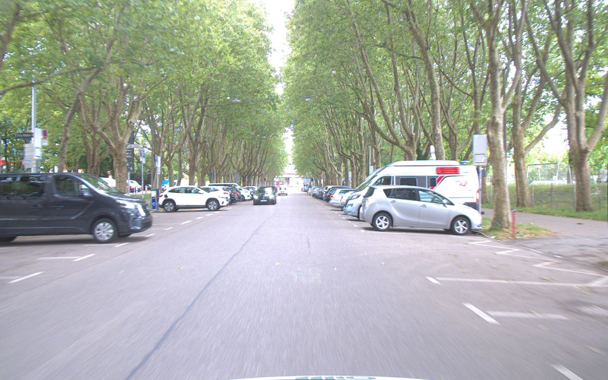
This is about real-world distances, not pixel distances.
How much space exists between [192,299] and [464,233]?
1313 cm

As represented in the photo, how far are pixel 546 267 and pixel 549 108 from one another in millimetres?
37292

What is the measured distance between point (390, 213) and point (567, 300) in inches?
433

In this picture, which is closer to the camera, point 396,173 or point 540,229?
point 540,229

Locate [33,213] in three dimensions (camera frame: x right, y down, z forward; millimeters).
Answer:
(-7587, 709, 14095)

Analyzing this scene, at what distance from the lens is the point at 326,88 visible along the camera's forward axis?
50.8 meters

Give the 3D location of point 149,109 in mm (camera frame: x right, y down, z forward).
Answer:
(-20789, -9638, 66727)

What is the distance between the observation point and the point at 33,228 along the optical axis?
552 inches

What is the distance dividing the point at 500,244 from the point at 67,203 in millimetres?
12496

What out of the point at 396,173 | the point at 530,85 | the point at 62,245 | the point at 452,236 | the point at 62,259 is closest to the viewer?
the point at 62,259

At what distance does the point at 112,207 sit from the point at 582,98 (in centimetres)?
2180

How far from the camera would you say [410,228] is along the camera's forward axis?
19.6 metres

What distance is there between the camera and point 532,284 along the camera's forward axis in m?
8.76

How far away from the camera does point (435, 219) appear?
59.6 ft

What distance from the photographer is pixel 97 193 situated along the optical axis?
557 inches

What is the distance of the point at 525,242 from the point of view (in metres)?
16.0

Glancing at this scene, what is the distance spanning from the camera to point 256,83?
47.3m

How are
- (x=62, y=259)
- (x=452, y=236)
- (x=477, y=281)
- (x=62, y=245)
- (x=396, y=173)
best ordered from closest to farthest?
(x=477, y=281) → (x=62, y=259) → (x=62, y=245) → (x=452, y=236) → (x=396, y=173)

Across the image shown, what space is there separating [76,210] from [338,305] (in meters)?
10.1

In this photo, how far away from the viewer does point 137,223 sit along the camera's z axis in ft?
47.3

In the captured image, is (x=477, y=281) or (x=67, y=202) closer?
(x=477, y=281)

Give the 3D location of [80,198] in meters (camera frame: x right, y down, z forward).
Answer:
(-6.31, 0.29, 14.11)

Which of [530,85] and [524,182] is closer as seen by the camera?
[524,182]
